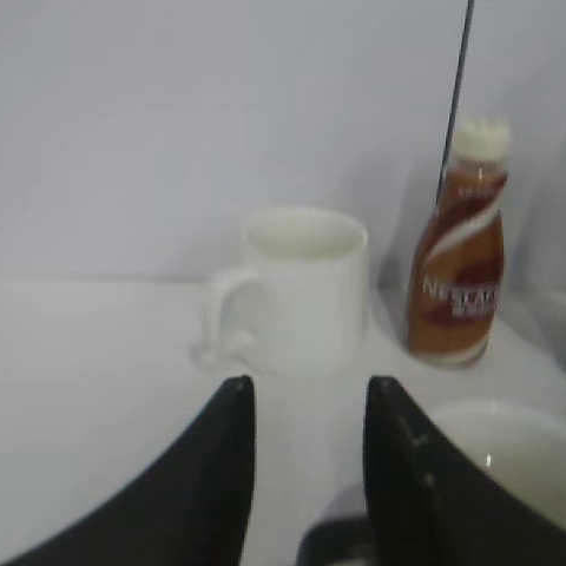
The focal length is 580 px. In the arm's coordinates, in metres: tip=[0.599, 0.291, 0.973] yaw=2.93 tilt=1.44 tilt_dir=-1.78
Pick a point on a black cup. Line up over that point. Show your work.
Black cup: at (336, 544)
Where the gripper would land: below the picture
Error right in the picture ~ 0.015 m
Error up in the picture ~ 0.036 m
Picture right, in the arm's axes = (cos(yaw), sin(yaw)) = (cos(2.93), sin(2.93)) = (-0.978, 0.210)
Picture up, in the arm's axes = (-sin(yaw), cos(yaw)) = (-0.210, -0.978)
Move = error right * picture right + error up * picture up = 0.015 * (-0.978, 0.210) + 0.036 * (-0.210, -0.978) = (-0.022, -0.032) m
New position = tip + move = (0.599, 0.291) + (-0.022, -0.032) = (0.577, 0.259) m
Distance to move = sqrt((-0.022)**2 + (-0.032)**2) = 0.039 m
Lined up to begin with (within 0.02 m)? 0.039 >= 0.02, so no
